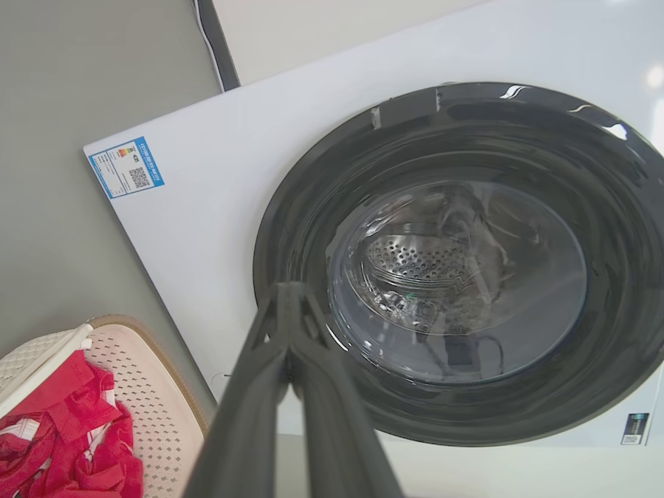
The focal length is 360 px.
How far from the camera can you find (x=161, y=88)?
0.676 m

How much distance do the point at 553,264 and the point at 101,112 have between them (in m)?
0.648

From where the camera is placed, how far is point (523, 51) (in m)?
0.329

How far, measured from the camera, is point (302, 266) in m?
0.464

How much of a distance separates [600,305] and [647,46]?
243 mm

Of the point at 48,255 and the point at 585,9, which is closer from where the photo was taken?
the point at 585,9

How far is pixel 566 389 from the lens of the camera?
1.463 feet

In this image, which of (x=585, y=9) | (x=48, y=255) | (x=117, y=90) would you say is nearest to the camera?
(x=585, y=9)

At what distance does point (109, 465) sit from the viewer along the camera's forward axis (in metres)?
0.395

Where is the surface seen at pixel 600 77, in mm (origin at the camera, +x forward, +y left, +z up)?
(327, -226, 145)

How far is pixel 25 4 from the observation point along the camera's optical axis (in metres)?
0.421

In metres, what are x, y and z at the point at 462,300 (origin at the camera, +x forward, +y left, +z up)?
(0.495, -0.171, -0.069)

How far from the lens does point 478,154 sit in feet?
1.216

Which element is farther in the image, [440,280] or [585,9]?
[440,280]

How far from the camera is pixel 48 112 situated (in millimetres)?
438

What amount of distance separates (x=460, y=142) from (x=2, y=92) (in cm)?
51.4

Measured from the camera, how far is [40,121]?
0.426 metres

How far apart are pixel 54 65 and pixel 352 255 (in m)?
0.482

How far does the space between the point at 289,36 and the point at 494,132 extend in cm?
47.9

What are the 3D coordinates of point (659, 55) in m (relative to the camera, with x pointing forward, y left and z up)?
(0.311, -0.265, 0.156)

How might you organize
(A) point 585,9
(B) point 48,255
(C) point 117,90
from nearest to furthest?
1. (A) point 585,9
2. (B) point 48,255
3. (C) point 117,90

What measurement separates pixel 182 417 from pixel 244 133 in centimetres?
36.8
